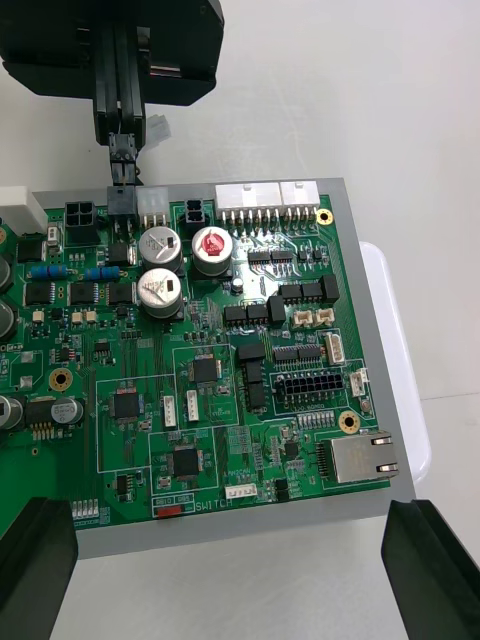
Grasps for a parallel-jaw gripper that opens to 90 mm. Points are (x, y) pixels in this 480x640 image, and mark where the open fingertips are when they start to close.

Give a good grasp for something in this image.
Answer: [[347, 406], [362, 507]]

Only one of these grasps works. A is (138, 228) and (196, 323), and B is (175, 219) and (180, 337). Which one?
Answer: A

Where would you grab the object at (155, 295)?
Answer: [[147, 373], [164, 193]]

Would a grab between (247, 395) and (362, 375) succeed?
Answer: Yes

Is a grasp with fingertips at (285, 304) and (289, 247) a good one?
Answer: No

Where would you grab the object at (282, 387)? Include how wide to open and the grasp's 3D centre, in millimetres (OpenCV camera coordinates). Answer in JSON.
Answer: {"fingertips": [[305, 417], [307, 355]], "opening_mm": 26, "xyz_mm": [30, 27, 166]}

